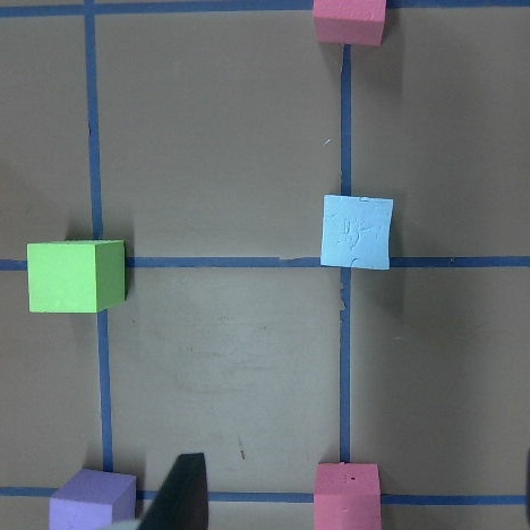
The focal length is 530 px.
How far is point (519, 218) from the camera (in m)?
0.495
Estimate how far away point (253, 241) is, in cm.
50.7
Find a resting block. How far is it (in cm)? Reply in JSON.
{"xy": [74, 276], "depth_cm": 44.9}
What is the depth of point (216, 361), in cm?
52.0
